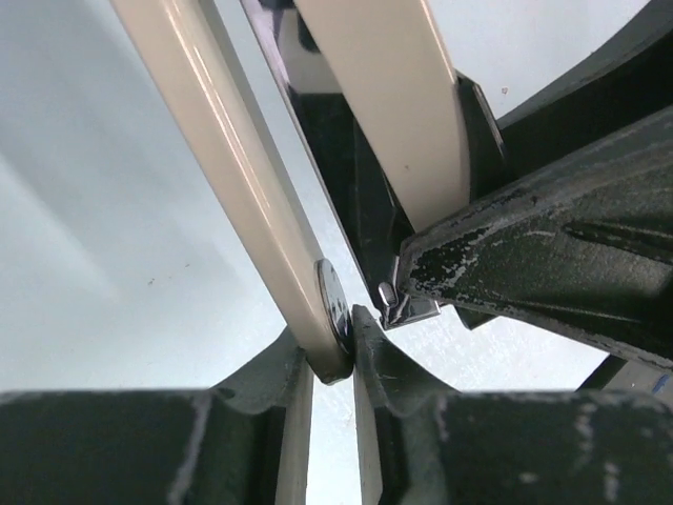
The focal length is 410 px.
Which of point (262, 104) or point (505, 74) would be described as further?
point (505, 74)

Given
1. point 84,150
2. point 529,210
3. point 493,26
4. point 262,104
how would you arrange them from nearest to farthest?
1. point 529,210
2. point 84,150
3. point 262,104
4. point 493,26

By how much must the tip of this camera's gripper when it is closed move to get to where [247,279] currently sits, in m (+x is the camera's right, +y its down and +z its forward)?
(-0.041, -0.007, 0.043)

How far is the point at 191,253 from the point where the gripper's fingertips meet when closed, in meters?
0.071

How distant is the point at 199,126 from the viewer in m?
0.074

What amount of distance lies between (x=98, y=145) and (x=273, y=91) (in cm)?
7.4

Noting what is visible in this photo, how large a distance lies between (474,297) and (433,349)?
17.5 centimetres

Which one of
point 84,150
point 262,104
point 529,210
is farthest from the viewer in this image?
point 262,104

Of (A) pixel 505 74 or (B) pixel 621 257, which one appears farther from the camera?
(A) pixel 505 74

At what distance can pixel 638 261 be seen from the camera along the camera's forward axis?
8.2 cm

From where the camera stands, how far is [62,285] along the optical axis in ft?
0.521

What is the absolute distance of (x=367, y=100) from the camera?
87 millimetres

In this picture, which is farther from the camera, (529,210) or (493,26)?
(493,26)

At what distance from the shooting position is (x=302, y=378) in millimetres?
84

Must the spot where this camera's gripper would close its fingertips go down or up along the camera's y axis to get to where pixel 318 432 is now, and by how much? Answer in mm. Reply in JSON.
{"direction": "down", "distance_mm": 83}

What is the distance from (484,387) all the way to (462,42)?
0.223m

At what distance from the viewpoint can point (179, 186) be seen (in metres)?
0.170

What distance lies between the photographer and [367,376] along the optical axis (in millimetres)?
84

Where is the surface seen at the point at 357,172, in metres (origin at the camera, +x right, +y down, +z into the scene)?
(0.004, -0.021, 0.104)

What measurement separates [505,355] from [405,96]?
0.252m

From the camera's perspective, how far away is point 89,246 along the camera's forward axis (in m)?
0.160

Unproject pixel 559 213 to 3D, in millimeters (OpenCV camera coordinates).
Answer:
(43, -8, 79)

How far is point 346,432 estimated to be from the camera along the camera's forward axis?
24.2 cm

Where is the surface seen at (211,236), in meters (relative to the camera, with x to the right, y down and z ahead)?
(-0.056, -0.009, 0.180)

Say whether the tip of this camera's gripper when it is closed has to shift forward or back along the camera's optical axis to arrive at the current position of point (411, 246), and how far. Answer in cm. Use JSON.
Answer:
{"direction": "back", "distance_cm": 5.2}

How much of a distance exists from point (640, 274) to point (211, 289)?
0.518ft

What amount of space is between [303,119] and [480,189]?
0.146 feet
